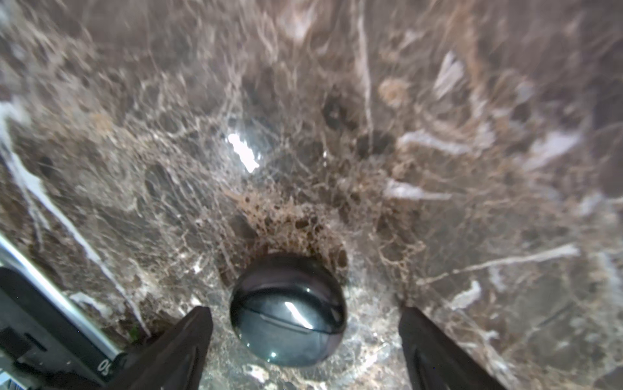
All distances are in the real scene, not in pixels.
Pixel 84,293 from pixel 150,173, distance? 9.3 centimetres.
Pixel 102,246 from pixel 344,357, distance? 13.4 centimetres.
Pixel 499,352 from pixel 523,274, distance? 4.1 centimetres.
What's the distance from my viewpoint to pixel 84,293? 12.4 centimetres.
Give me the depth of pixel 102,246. 10.9 centimetres.
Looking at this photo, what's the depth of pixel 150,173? 9.0 centimetres.
